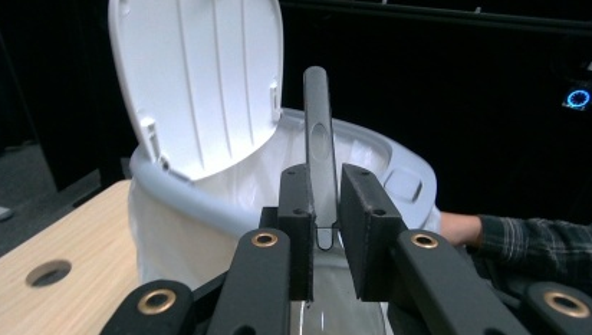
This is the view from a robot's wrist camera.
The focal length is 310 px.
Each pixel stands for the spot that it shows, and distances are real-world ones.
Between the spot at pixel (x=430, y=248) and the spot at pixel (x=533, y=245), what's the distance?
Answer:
48.2 centimeters
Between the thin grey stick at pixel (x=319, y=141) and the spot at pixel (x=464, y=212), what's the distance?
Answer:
147.0 centimeters
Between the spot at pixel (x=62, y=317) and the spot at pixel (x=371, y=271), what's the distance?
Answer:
44.0 centimeters
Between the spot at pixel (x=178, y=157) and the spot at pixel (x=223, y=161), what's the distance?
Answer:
4.8 centimeters
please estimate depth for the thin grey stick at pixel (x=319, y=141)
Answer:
11.3 centimeters
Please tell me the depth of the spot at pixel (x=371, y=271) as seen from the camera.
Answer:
7.7 centimeters
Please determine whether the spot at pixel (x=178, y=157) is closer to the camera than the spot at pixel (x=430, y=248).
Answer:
No
